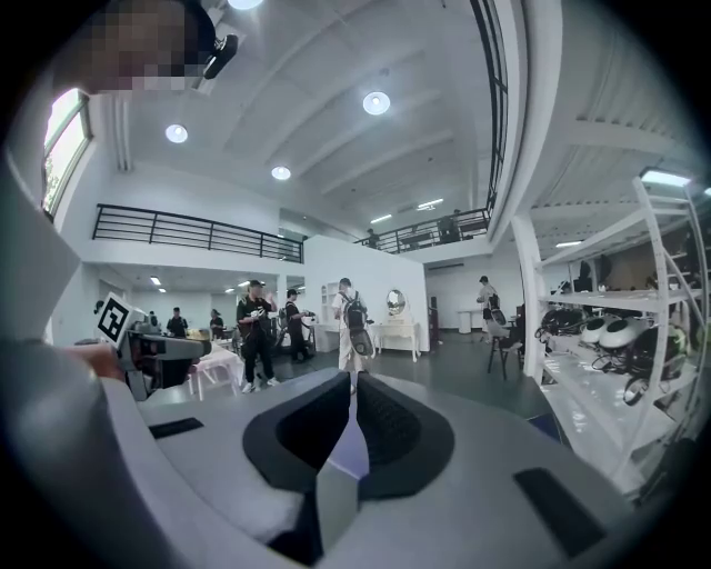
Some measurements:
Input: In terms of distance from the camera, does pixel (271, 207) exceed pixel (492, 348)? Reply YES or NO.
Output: YES
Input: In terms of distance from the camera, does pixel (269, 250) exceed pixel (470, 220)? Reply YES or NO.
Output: YES
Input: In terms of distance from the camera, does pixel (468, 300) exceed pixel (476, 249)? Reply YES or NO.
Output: YES
